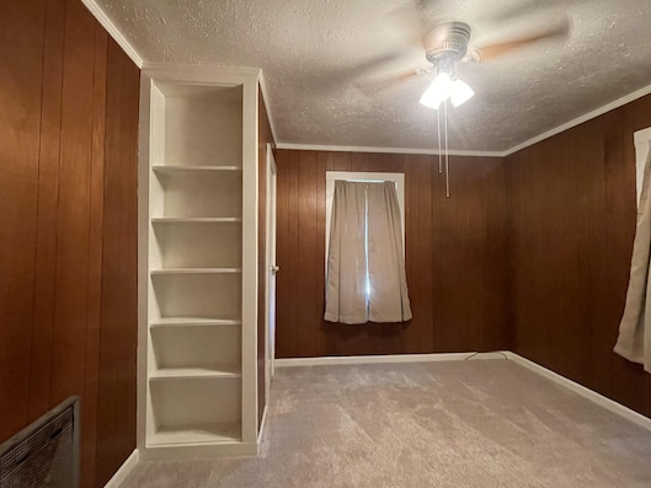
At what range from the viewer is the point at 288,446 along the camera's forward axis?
6.79 feet

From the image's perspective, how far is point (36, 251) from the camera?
119cm

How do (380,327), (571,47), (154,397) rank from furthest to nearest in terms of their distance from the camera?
1. (380,327)
2. (154,397)
3. (571,47)

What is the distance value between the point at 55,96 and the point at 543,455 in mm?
3005

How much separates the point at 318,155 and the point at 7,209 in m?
2.75

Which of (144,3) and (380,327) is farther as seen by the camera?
(380,327)

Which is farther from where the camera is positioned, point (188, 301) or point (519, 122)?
point (519, 122)

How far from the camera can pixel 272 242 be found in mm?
2971

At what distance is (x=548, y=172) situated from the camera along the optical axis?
3.07m

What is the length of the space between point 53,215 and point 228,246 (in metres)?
1.04

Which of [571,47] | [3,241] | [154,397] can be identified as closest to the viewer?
[3,241]

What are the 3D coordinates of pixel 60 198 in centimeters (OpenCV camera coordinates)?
(-103, -18, 130)

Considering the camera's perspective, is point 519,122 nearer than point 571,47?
No

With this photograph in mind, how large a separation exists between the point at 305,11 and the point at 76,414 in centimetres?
196

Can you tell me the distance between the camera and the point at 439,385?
2954 mm

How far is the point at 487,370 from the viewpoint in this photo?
3.30 meters

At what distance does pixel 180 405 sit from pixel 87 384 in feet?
2.62

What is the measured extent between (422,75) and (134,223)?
192 cm

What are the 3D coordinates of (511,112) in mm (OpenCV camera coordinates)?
(1496, -1061, 2567)

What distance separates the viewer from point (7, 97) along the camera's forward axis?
3.43 feet

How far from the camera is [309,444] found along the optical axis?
6.85 feet

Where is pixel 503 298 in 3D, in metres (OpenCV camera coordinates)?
(2.03, 0.61, 3.71)

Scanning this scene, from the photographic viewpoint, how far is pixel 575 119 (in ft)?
8.91
